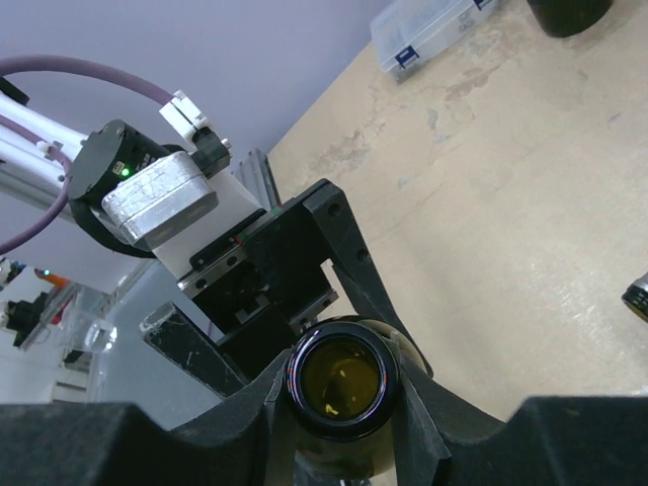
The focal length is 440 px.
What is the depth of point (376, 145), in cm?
61.6
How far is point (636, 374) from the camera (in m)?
0.296
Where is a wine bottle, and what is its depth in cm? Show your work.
Location: (341, 367)
Endpoints: (286, 378), (392, 412)
Apparent size = sqrt((392 - 286)**2 + (412 - 378)**2) = 111 px
Actual size ~ 2.7 cm
Distance from the camera = focal length * actual size / apparent size = 440 * 2.7 / 111 = 10.7 cm
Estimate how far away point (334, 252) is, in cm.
24.7
